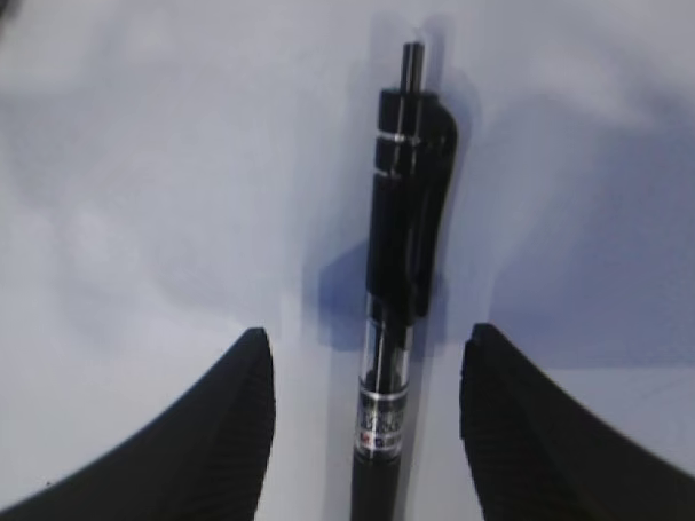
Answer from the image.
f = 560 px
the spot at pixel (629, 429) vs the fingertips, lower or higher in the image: Lower.
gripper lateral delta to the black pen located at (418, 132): Right by 1 cm.
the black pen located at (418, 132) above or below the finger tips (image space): Above.
